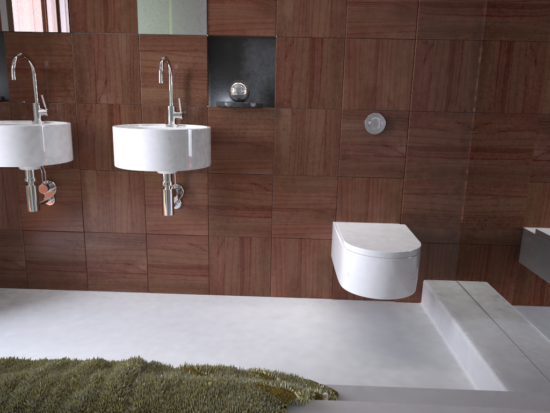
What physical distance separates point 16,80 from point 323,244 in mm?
1667

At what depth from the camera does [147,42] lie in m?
2.20

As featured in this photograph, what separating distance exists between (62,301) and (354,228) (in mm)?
1462

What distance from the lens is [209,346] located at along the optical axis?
1957 millimetres

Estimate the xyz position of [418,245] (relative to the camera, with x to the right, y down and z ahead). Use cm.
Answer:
(57, 16, 190)

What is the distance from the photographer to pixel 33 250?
244 cm

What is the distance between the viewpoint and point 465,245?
227 cm

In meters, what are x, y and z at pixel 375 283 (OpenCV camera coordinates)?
(0.39, 0.30, 1.85)

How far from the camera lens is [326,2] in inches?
84.1

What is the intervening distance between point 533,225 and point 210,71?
5.13 feet

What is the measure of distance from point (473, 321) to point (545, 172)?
0.69 metres

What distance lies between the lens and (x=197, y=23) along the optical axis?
2168 mm

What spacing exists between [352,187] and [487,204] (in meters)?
0.61

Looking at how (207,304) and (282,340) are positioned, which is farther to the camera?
(207,304)

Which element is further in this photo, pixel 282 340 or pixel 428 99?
pixel 428 99

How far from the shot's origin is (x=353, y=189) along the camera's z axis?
2.31 m

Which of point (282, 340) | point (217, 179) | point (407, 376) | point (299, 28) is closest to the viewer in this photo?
point (407, 376)

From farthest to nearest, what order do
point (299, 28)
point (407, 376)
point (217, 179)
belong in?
point (217, 179) → point (299, 28) → point (407, 376)

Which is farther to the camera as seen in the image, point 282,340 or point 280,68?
point 280,68

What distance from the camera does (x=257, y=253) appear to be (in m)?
2.40

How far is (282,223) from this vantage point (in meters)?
2.37

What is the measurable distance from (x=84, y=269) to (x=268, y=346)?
3.61 feet

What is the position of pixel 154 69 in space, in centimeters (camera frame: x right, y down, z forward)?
(-56, -64, 222)
